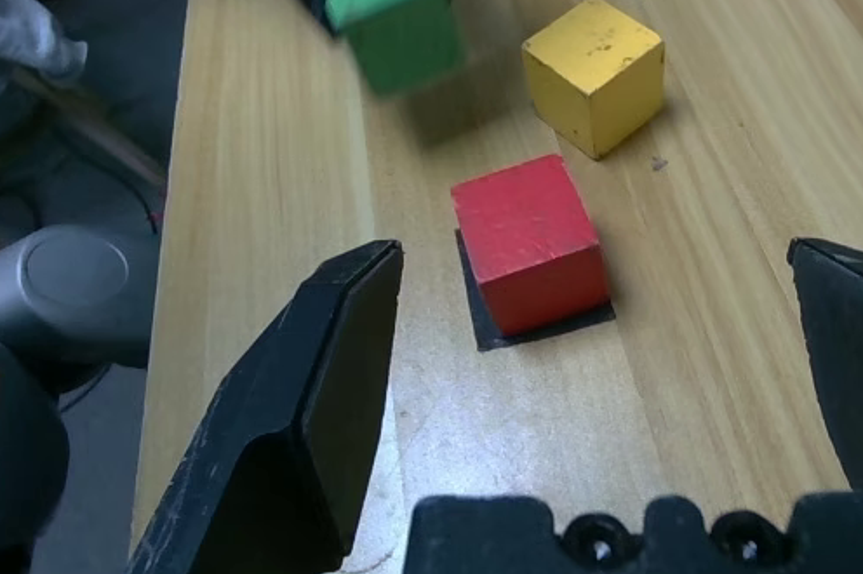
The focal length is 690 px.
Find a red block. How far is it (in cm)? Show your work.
Location: (526, 242)
Opposite edges: (506, 168), (557, 321)
Span in the image = sqrt((557 - 506)**2 + (321 - 168)**2) = 161 px
Actual span ~ 5.5 cm
Distance = focal length * actual span / span in the image = 690 * 5.5 / 161 = 23.6 cm
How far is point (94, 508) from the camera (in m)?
1.064
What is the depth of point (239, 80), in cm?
33.0
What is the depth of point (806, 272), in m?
0.117
